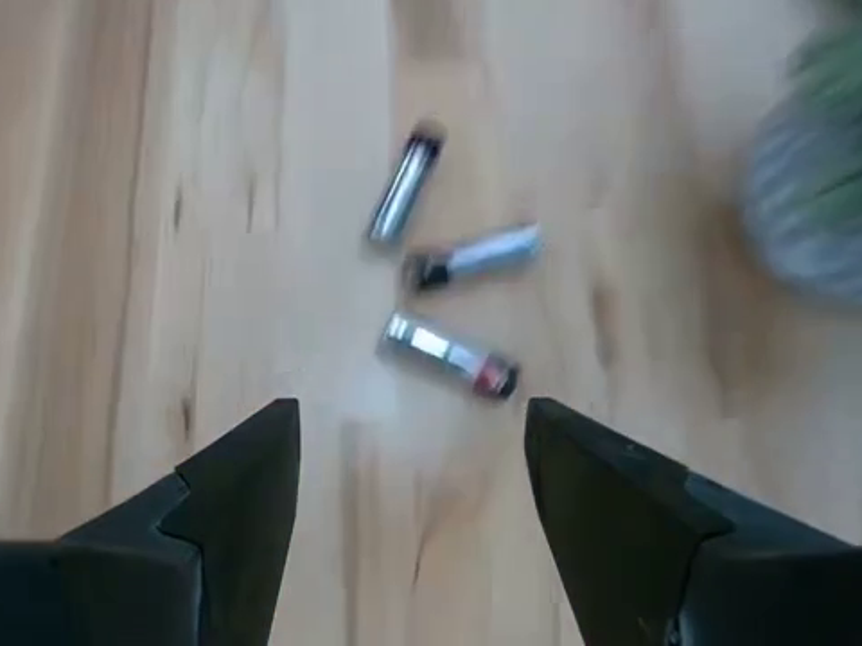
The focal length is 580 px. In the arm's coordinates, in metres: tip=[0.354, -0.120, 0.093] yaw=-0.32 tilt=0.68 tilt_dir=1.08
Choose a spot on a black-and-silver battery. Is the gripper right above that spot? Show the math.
Black-and-silver battery: at (413, 338)
Going straight down, the gripper lands at: (353, 463)
Gap right in the image ~ 0.019 m
Gap up in the image ~ 0.041 m
Image right, in the arm's axes = (cos(yaw), sin(yaw)) = (cos(-0.32), sin(-0.32)) = (0.949, -0.315)
Image up, in the arm's axes = (-sin(yaw), cos(yaw)) = (0.315, 0.949)
Move = gap right * image right + gap up * image up = 0.019 * (0.949, -0.315) + 0.041 * (0.315, 0.949) = (0.031, 0.033) m
Goal = tip + move = (0.354, -0.120) + (0.031, 0.033) = (0.385, -0.087) m
Length of the move = sqrt(0.031**2 + 0.033**2) = 0.045 m
Lined up (within 0.02 m)? 0.045 >= 0.02, so no
